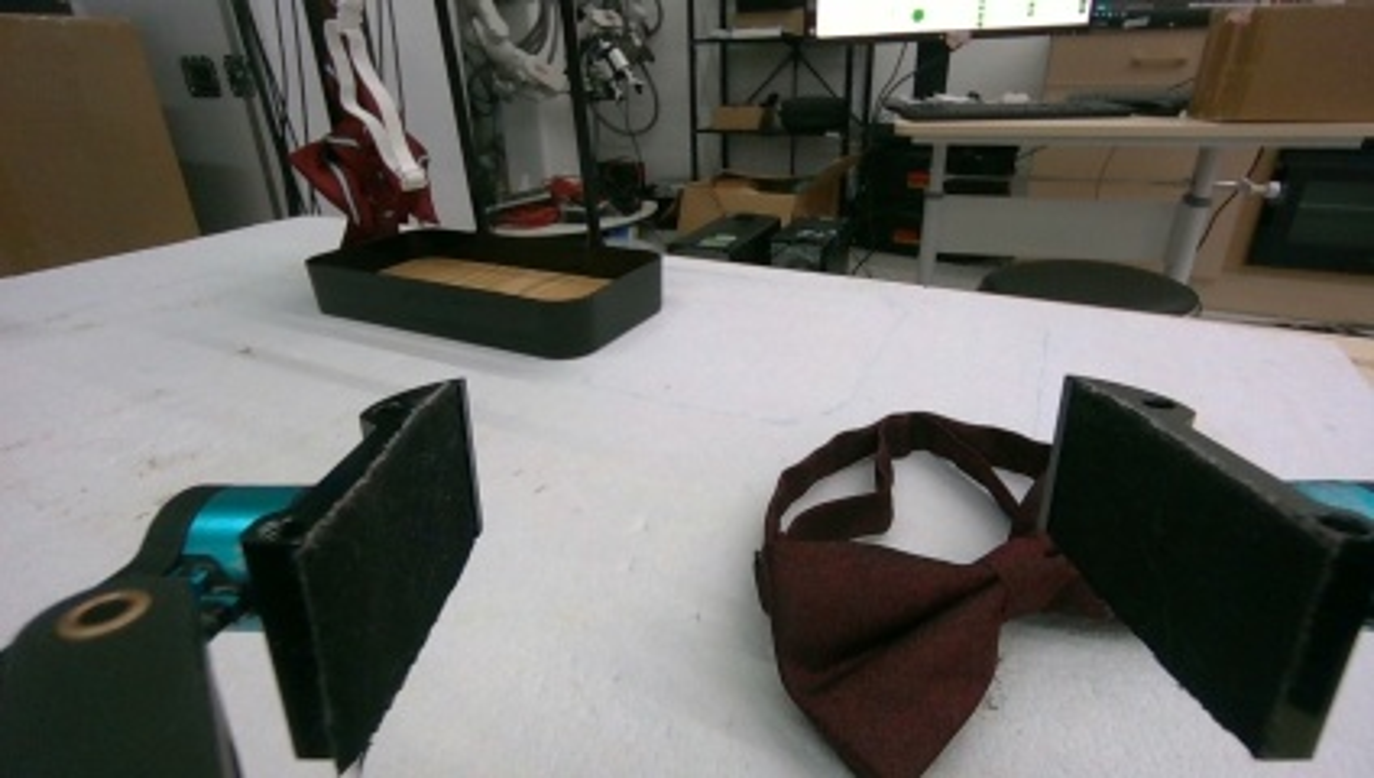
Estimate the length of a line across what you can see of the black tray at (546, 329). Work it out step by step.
Real size ≈ 20.4 cm
Edges: (311, 284), (660, 303)
Size in the image = √((660 - 311)² + (303 - 284)²) = 350 px
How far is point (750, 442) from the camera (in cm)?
26.6
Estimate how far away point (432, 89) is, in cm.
182.0
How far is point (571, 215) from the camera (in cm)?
283.4
